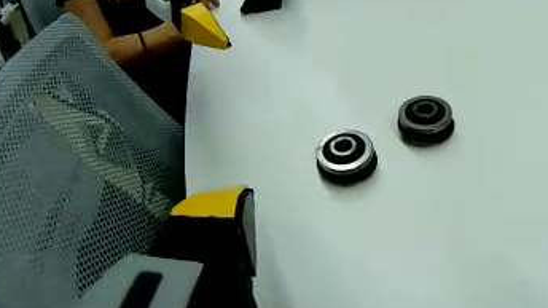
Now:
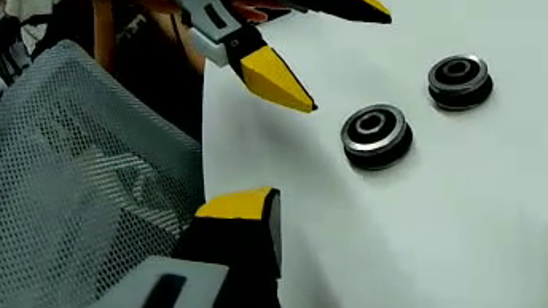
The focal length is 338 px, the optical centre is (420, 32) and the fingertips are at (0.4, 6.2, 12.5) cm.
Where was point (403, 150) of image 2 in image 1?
[368, 173]
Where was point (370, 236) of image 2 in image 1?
[335, 248]
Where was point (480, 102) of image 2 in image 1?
[442, 141]
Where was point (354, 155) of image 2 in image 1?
[325, 171]
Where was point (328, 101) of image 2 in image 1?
[306, 112]
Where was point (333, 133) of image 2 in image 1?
[308, 146]
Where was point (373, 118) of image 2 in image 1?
[346, 142]
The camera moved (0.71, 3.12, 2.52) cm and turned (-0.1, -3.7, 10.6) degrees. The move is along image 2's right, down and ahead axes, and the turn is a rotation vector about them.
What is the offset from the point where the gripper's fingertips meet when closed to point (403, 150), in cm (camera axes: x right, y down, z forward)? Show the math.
Same point in image 1: (368, 173)
Lens distortion: too large to triangulate
Depth by eye ≈ 19.4 cm
Right of the camera ≈ -1.1 cm
Down from the camera ≈ 7.1 cm
Offset = (right, down, depth) − fingertips = (-1.1, 7.1, 19.4) − (0.4, 6.2, 12.5) = (-1.5, 0.9, 6.9) cm
Is that point where the fingertips would close? no
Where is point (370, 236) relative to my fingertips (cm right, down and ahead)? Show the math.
Same point in image 1: (335, 248)
Lens distortion: too large to triangulate
Depth by eye ≈ 15.0 cm
Right of the camera ≈ -2.6 cm
Down from the camera ≈ 10.5 cm
Offset = (right, down, depth) − fingertips = (-2.6, 10.5, 15.0) − (0.4, 6.2, 12.5) = (-3.0, 4.3, 2.5) cm
Is that point where the fingertips would close? no
